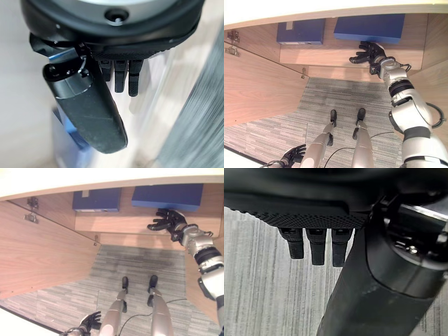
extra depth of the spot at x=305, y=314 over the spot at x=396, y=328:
53.2 cm.
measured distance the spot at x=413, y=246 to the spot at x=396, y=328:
4.7 cm.
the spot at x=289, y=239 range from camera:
13.4 cm.
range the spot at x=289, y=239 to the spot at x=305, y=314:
54.1 cm.
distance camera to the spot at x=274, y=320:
62.4 cm.
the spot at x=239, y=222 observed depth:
70.9 cm.
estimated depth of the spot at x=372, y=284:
6.8 cm.
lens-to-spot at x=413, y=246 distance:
5.9 cm.
